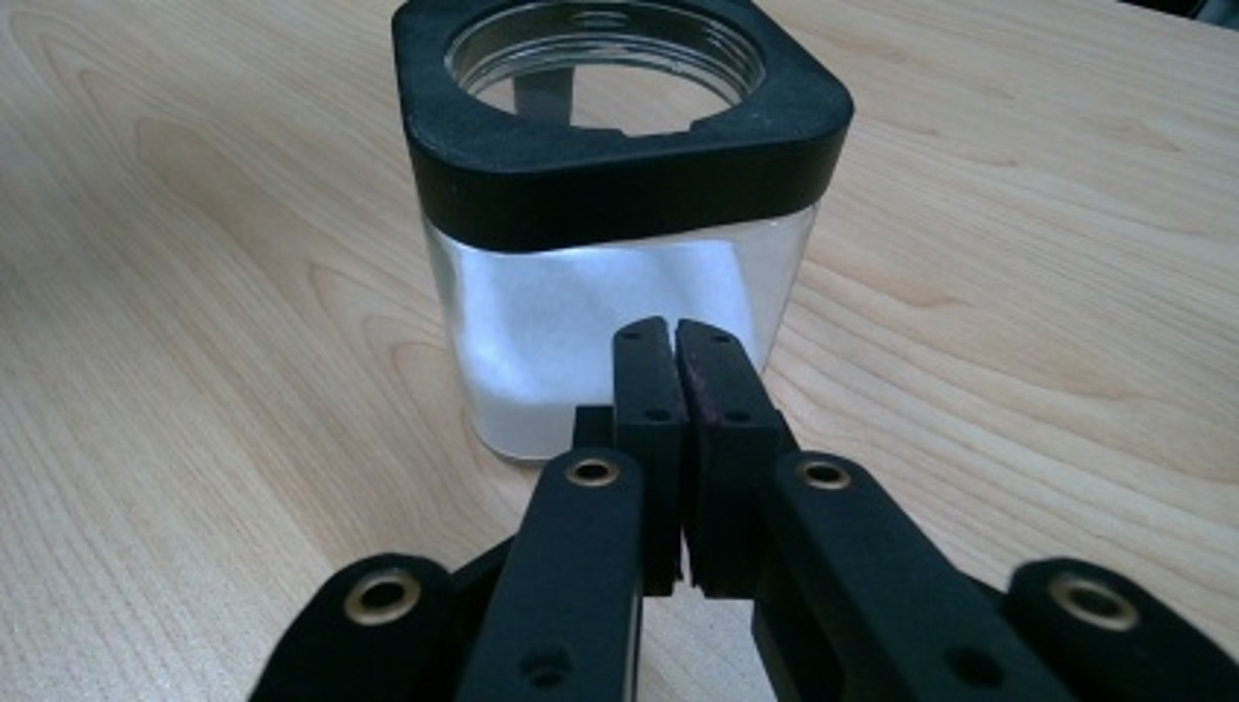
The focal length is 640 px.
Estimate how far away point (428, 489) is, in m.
0.144
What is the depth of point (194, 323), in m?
0.176
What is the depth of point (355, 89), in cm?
27.1
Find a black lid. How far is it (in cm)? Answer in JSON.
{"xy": [530, 185], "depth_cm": 8.8}
